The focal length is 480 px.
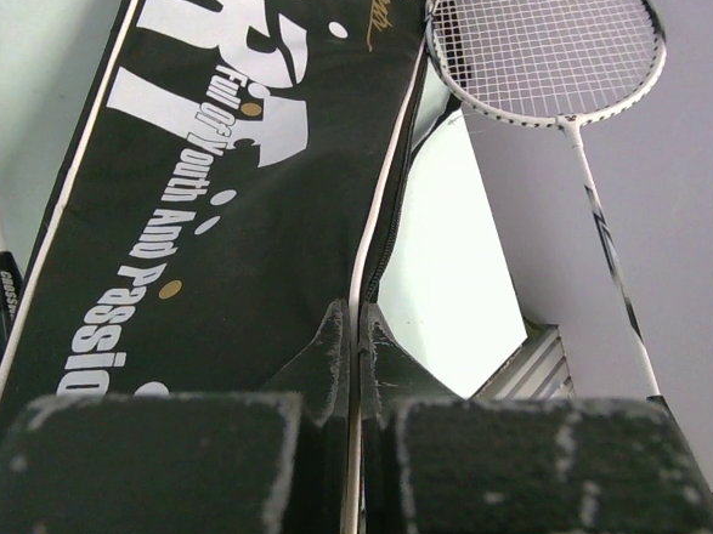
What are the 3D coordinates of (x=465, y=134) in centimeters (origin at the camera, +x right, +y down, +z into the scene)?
(12.0, -14.6, 50.7)

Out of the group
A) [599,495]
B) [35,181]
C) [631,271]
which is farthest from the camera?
[631,271]

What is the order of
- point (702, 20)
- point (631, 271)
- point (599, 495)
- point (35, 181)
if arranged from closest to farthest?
point (599, 495) < point (35, 181) < point (702, 20) < point (631, 271)

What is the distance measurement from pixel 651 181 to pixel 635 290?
13.0cm

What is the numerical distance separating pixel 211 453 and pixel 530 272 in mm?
623

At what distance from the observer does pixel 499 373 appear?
21.26 inches

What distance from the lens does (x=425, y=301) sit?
0.443m

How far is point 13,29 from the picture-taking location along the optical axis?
23.6cm

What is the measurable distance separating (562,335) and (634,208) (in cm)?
19.9

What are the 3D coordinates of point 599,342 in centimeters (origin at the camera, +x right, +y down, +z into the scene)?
(30.8, 9.5, 58.6)

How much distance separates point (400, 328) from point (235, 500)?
392 millimetres

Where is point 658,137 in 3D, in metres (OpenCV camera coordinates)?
(0.299, -0.128, 0.452)

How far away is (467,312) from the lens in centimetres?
48.8

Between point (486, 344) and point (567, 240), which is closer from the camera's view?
point (486, 344)

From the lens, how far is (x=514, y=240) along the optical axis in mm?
598

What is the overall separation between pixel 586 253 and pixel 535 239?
2.42 inches

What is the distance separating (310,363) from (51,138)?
8.94 inches

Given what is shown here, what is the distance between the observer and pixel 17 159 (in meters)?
0.233

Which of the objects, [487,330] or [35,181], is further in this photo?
[487,330]

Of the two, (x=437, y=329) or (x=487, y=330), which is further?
(x=487, y=330)

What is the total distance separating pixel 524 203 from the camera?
570 millimetres

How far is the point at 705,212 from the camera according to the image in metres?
0.452

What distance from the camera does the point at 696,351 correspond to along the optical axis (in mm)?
512
